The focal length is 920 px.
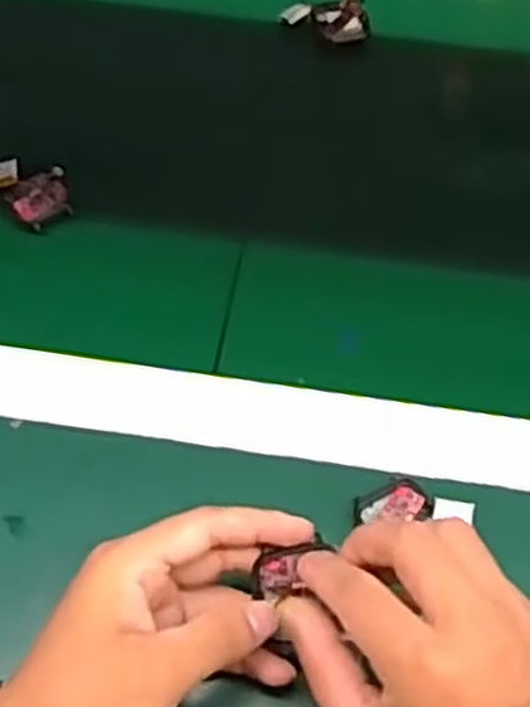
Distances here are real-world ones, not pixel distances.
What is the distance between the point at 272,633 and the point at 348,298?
12.29 inches

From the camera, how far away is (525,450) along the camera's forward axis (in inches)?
20.11

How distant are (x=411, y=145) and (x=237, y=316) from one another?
2.189 ft

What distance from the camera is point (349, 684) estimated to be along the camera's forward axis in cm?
34.0

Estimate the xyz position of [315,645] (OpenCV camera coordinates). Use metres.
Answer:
(0.020, 0.112, 0.350)

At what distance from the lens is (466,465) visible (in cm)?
48.0

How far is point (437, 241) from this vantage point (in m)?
1.249

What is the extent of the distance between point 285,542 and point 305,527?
1.0cm

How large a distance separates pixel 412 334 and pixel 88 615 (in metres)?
0.355

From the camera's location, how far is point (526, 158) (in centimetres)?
116.2

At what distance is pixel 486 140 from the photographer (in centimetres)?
116.6

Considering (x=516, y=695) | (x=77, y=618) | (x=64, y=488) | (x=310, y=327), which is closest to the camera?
(x=516, y=695)

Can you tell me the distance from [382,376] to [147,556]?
31.6 cm

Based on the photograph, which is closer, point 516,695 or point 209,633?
point 516,695

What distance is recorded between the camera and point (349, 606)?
0.331 metres

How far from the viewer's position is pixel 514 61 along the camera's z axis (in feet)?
3.651

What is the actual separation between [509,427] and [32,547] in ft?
0.917

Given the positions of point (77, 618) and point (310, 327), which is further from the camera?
point (310, 327)

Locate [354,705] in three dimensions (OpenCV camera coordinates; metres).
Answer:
(0.033, 0.129, 0.336)

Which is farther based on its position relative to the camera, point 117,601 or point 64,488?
point 64,488

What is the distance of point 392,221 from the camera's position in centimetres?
127.2

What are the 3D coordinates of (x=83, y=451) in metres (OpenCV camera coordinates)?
(-0.092, 0.050, 0.476)

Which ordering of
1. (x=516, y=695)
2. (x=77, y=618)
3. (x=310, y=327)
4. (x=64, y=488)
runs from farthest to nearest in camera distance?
(x=310, y=327) → (x=64, y=488) → (x=77, y=618) → (x=516, y=695)
